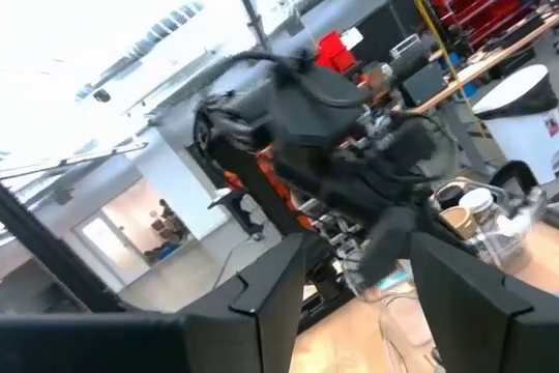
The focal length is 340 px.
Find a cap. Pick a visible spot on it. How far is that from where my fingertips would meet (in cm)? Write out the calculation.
Where the fingertips would meet: pixel (356, 246), depth: about 10.9 cm
Cap: pixel (475, 201), depth: about 47.6 cm
Ahead = object depth - fingertip depth = 47.6 - 10.9 = 36.7 cm
Right of the fingertips: about 20.5 cm
Down from the fingertips: about -0.1 cm
Straight-line distance = sqrt(ahead^2 + right^2 + down^2) = sqrt(36.7^2 + 20.5^2 + (-0.1)^2) = 42.0 cm
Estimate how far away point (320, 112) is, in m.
0.243
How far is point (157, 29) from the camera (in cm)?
359.4
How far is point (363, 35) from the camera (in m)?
4.564
